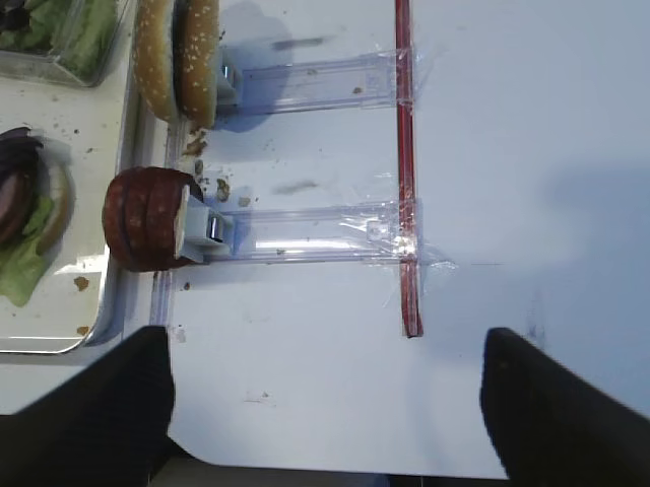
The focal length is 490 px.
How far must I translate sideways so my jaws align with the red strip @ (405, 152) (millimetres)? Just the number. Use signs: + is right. +53
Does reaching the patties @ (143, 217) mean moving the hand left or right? left
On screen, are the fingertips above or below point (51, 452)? above
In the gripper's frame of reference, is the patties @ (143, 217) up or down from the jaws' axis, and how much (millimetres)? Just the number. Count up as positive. -26
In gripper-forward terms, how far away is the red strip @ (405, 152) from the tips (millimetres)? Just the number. 226
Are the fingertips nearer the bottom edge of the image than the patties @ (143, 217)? yes
